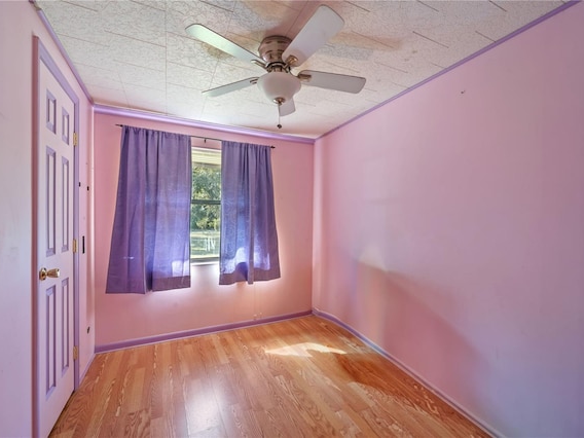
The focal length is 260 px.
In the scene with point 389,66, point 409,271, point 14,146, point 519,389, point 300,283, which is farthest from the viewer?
point 300,283

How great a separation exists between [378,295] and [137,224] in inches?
96.8

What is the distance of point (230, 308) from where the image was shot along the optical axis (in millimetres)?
3048

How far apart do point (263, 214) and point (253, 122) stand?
3.43 ft

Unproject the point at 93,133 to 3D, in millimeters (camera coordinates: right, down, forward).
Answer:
(-1860, -806, 2474)

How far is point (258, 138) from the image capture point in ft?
10.4

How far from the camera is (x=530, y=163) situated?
4.52ft

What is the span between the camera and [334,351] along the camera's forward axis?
2.54 m

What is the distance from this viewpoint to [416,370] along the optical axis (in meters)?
2.06

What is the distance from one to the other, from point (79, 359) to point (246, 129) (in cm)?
260

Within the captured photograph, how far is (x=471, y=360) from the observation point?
165cm

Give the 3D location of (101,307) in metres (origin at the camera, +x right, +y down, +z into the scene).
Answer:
(-1.84, 0.86, 2.55)

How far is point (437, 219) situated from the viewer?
189cm

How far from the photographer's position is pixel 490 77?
1555 millimetres

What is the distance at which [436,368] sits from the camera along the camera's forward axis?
189 cm

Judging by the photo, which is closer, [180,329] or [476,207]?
[476,207]

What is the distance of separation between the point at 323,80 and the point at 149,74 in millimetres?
1305

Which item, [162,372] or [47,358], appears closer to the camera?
[47,358]

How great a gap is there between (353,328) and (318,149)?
2231mm

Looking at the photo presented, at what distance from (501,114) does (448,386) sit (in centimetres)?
184

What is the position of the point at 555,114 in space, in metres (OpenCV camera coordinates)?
(1.35, -0.53, 1.28)

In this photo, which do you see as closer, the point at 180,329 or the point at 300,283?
the point at 180,329

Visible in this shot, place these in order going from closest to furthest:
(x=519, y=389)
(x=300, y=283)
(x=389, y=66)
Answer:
(x=519, y=389) < (x=389, y=66) < (x=300, y=283)
